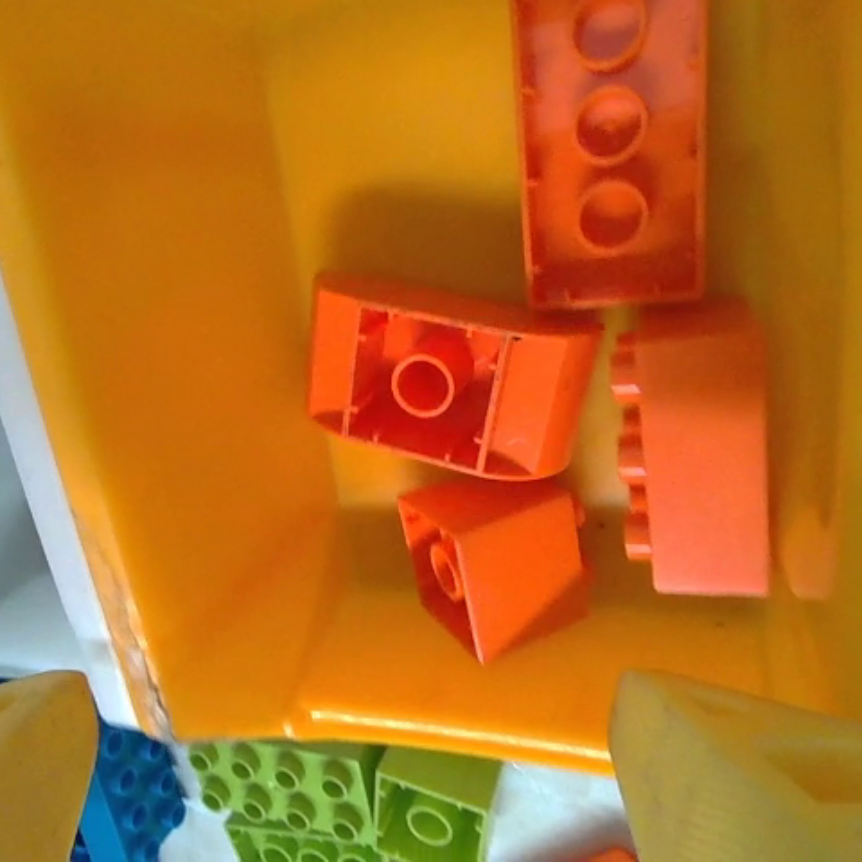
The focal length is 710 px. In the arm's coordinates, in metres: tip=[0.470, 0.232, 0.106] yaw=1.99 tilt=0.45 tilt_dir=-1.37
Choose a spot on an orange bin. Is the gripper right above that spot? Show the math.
Orange bin: pixel (133, 360)
Going straight down, the gripper lands at: (482, 510)
Error right in the picture ≈ -0.053 m
Error up in the picture ≈ 0.037 m
Picture right, in the arm's axes = (cos(yaw), sin(yaw)) = (cos(1.99), sin(1.99)) = (-0.407, 0.913)
Picture up, in the arm's axes = (-sin(yaw), cos(yaw)) = (-0.913, -0.407)
Move = error right × picture right + error up × picture up = -0.053 × (-0.407, 0.913) + 0.037 × (-0.913, -0.407) = (-0.012, -0.063) m
Goal = tip + move = (0.470, 0.232) + (-0.012, -0.063) = (0.458, 0.169) m
Distance to move = √((-0.012)² + (-0.063)²) = 0.064 m
Lined up (within 0.02 m)? 0.064 ≥ 0.02, so no
